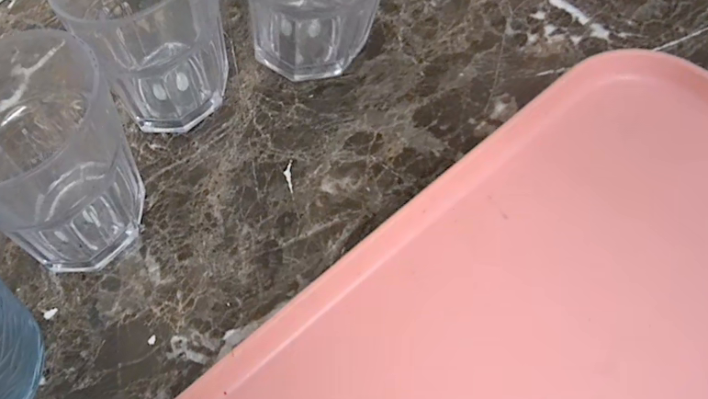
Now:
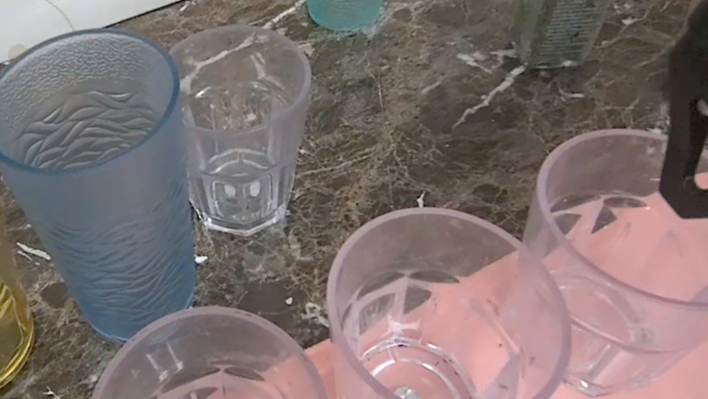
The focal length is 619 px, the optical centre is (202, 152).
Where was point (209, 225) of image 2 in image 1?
[57, 269]
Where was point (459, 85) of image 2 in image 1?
hidden
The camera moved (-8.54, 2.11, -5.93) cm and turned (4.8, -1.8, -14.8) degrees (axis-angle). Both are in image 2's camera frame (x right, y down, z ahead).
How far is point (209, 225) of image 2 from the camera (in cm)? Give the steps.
Same point in image 1: (57, 269)
Lens distortion: small, but non-square pixels can throw off triangulation
Estimated depth: about 37.9 cm
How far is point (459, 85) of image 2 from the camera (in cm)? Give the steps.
Same point in image 1: hidden, so can't triangulate
Estimated depth: about 43.3 cm
